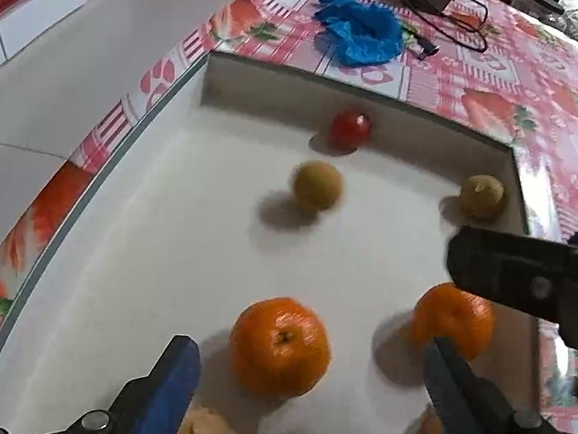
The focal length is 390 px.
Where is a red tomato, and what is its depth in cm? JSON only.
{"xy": [349, 129], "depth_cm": 22.6}
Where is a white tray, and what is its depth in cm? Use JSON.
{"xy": [188, 234], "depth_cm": 18.5}
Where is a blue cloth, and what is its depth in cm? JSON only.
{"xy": [367, 35], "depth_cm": 32.8}
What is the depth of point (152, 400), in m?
0.08
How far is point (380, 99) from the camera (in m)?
0.23
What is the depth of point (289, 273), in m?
0.18
